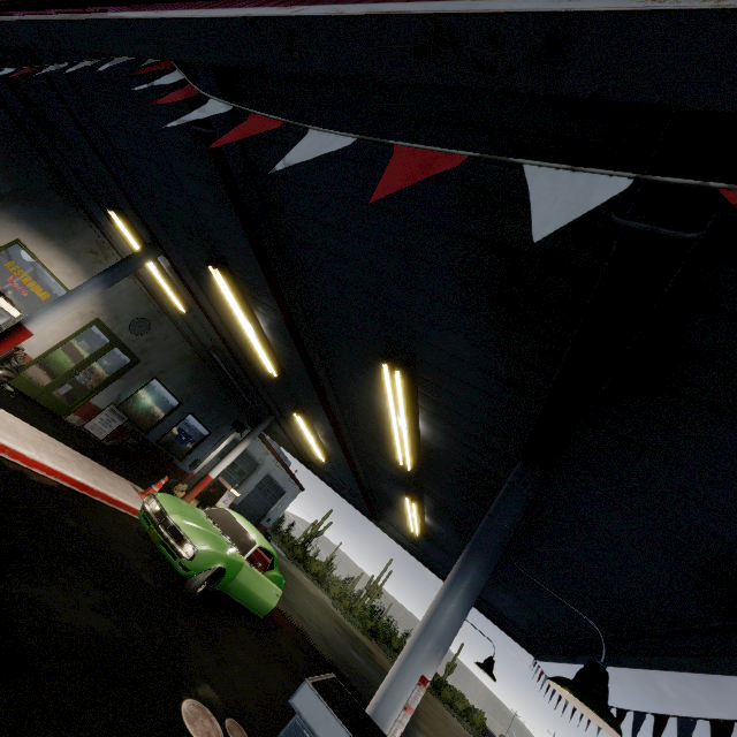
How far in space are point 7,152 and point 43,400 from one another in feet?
19.9

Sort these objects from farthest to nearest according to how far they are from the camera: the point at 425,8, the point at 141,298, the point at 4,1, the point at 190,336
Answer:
the point at 190,336 > the point at 141,298 > the point at 4,1 > the point at 425,8

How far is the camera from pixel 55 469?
21.7 ft

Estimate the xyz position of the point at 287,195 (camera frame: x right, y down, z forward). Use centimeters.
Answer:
(-79, -168, 357)

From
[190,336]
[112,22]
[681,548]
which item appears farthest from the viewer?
[190,336]

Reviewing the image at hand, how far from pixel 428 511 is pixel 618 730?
19.4 feet

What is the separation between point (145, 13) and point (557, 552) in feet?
23.9

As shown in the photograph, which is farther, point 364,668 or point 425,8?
point 364,668

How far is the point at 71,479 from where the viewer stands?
6.93 m

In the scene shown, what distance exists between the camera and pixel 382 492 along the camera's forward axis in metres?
10.0

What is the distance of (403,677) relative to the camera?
9.07 feet

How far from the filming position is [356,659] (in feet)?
53.4

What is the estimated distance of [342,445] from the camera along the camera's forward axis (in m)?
8.41

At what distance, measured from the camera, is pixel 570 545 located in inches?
187

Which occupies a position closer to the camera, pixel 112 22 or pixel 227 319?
pixel 112 22

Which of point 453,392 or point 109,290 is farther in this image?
point 109,290

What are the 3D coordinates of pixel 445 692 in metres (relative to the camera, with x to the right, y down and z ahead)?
(8.04, 34.03, 38.69)

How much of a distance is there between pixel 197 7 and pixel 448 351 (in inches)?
135

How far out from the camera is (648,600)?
4398 mm

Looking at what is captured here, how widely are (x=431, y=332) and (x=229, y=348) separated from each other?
699cm

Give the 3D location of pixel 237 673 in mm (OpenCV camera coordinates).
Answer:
(-2164, 5043, 6102)

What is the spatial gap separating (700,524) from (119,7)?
7.08 meters

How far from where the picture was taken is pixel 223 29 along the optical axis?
2.29 m
